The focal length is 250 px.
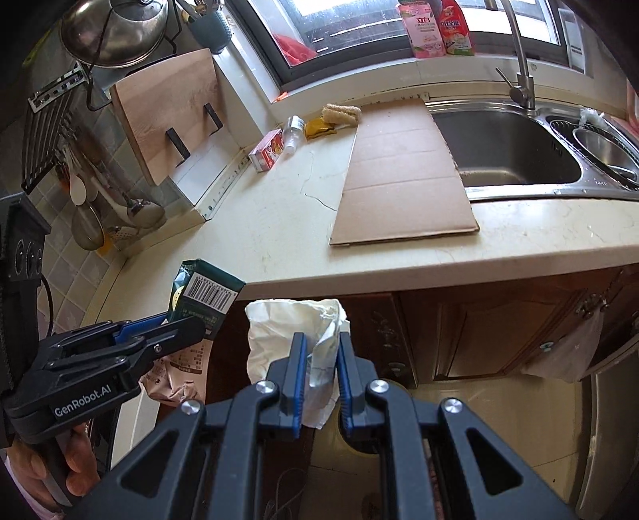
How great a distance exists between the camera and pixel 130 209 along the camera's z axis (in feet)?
1.47

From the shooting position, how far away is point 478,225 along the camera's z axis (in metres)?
0.21

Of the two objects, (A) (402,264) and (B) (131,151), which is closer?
(A) (402,264)

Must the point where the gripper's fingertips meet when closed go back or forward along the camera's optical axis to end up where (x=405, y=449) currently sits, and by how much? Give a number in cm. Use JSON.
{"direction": "back", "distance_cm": 8.0}

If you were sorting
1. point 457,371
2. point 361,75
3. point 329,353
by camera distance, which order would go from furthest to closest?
1. point 457,371
2. point 361,75
3. point 329,353

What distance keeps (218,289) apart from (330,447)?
0.91m

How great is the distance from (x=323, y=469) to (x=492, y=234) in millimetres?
963

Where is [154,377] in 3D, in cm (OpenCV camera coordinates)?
(-11.0, 6.9, 12.5)

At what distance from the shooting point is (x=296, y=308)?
134mm

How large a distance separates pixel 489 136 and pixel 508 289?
17.94 inches

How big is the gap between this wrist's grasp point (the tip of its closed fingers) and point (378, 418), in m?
0.06

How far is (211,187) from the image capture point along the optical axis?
524 mm

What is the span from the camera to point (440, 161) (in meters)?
0.29

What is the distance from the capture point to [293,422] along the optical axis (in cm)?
6.9

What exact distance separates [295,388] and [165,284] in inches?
18.07

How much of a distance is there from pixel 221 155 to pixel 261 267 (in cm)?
43.7

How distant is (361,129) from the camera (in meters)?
0.45

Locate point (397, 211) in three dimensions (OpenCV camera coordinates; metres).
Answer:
(0.089, -0.073, 0.266)

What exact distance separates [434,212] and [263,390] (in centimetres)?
24.6

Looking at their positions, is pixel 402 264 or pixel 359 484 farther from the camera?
pixel 359 484

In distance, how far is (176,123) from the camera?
1.195ft

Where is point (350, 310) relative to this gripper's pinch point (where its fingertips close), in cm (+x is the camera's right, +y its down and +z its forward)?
(3.9, 1.0, 18.9)

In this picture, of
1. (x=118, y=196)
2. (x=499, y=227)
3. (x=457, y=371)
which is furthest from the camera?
(x=457, y=371)

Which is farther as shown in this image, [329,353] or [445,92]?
[445,92]

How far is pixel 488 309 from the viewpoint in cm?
29.1

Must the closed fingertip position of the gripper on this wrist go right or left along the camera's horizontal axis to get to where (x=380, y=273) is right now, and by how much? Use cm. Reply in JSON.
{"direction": "right", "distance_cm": 5.9}

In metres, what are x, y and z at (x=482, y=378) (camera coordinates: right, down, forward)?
(0.573, 0.364, 0.666)
